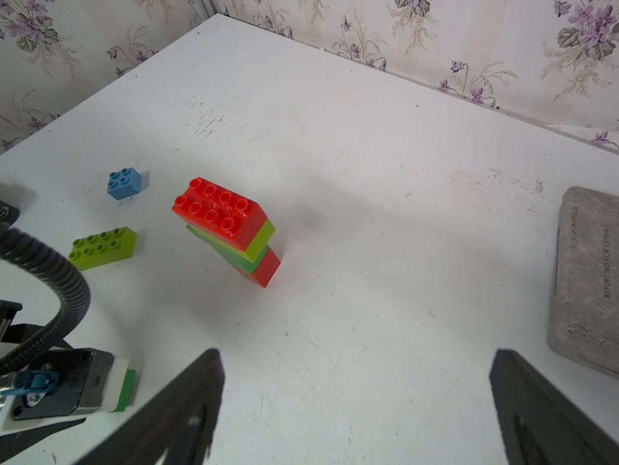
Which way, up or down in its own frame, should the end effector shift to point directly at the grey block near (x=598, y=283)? down
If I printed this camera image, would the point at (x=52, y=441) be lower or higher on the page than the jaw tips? lower
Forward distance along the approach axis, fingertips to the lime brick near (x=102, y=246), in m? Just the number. 0.232
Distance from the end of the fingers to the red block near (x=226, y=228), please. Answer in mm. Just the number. 151
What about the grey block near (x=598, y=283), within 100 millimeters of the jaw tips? no
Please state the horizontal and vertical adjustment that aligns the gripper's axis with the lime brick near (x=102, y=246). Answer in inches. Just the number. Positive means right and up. [-12.1, -4.9]
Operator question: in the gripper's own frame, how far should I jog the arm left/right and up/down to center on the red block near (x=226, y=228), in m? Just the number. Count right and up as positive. [-0.091, -0.025]
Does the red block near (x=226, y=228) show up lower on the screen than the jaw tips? no
